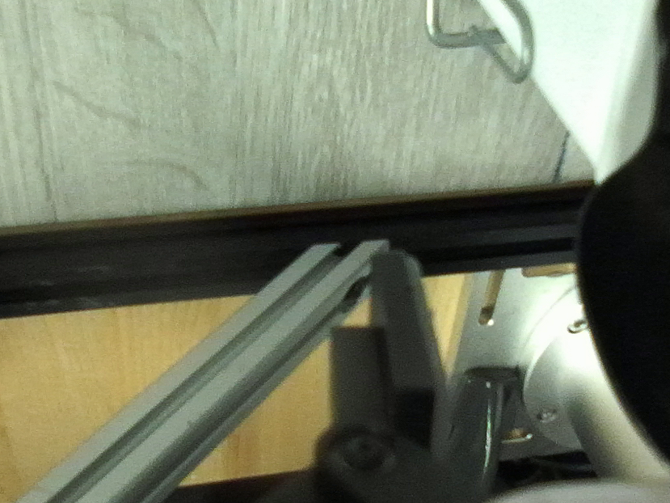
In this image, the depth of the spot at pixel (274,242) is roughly 29.9 centimeters.
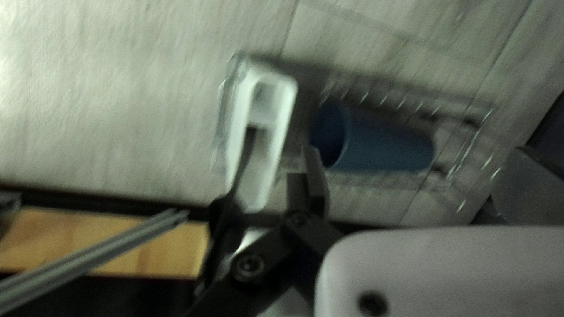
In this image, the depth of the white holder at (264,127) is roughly 34.2 centimeters.
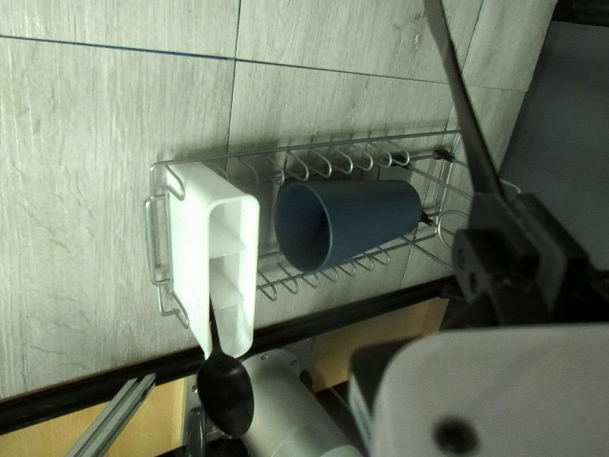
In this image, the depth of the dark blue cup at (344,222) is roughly 42.3 centimeters.
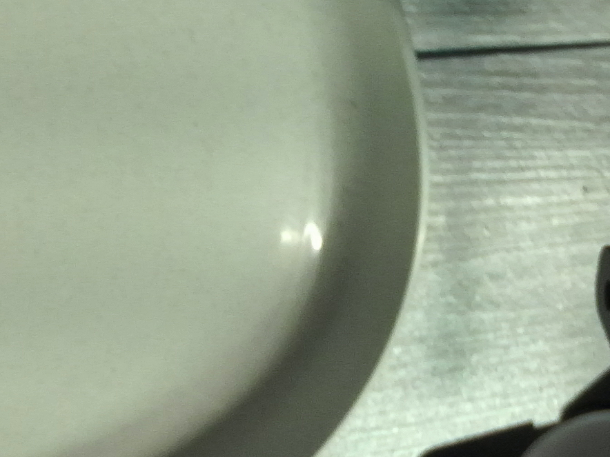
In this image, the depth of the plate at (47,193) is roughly 17.8 centimeters.
